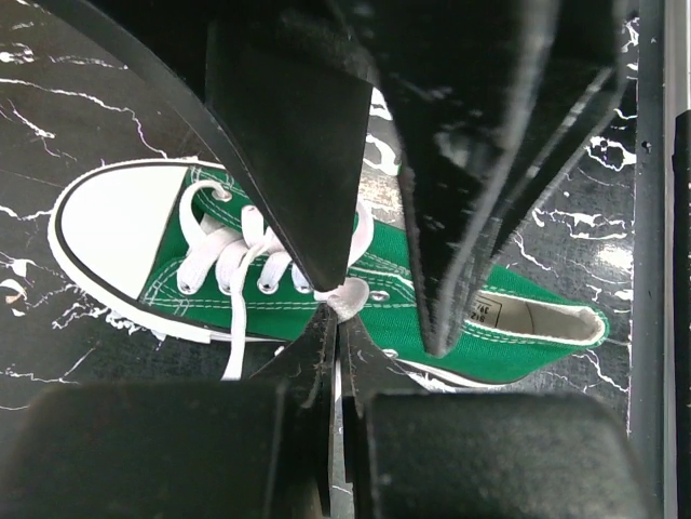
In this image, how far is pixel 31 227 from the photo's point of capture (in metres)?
0.225

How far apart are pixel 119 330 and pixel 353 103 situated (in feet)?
0.591

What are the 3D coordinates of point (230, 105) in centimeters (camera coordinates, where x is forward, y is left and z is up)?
(8.6, 2.4, 3.2)

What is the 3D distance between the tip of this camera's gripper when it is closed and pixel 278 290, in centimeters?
5.5

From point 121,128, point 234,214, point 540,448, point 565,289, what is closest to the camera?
point 540,448

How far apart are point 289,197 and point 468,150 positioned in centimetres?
6.2

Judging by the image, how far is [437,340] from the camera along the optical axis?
0.369ft

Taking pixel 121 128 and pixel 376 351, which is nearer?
pixel 376 351

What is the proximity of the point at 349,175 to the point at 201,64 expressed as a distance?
0.056 m

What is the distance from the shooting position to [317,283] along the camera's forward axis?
13.8 cm

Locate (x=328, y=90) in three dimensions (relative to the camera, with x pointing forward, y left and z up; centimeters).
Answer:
(10.3, 0.5, 4.3)

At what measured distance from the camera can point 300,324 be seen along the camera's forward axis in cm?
11.9

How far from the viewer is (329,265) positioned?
13.8 centimetres

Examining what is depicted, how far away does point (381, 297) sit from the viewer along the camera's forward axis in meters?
0.184

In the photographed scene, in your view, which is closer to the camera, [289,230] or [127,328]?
[289,230]

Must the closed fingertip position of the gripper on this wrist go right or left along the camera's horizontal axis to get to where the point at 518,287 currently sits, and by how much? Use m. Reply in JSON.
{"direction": "right", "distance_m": 0.085}

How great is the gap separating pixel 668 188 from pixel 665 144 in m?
0.038

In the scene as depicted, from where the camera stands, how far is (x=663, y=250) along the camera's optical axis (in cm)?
29.6

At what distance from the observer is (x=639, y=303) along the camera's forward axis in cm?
28.0

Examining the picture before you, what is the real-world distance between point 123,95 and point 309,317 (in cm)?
21.3

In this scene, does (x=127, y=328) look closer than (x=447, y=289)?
No

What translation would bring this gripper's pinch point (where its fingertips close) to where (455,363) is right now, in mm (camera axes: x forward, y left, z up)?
(54, -54, -29)

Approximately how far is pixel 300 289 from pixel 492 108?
152 mm

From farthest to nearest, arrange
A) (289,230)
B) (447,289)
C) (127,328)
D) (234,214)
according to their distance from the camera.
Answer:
(127,328) → (234,214) → (289,230) → (447,289)

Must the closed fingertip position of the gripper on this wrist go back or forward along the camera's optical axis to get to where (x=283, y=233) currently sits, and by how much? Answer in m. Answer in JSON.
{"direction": "back", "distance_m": 0.034}

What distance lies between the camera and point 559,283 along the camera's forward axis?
0.271m

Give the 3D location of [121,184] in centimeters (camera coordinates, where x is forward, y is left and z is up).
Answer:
(20.0, 10.8, 3.8)
